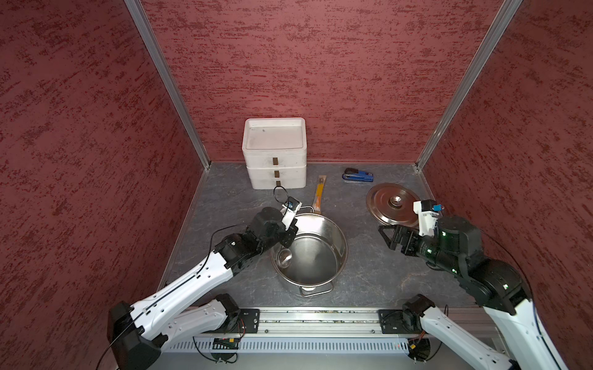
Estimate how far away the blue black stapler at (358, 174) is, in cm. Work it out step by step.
Edges: (343, 173), (373, 176)
Real size ≈ 15.1 cm
Size in pixels = sqrt((373 - 343)^2 + (176 - 173)^2) = 30 px
Focal length ≈ 220 px
Distance from the camera = focal length * real size / size in pixels = 220 * 15.1 / 30 = 110.7 cm
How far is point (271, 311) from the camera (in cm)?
79.0
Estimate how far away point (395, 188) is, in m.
1.141
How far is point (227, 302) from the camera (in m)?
0.668
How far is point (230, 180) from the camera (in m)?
1.157
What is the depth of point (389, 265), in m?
0.883
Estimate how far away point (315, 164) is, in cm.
123.1
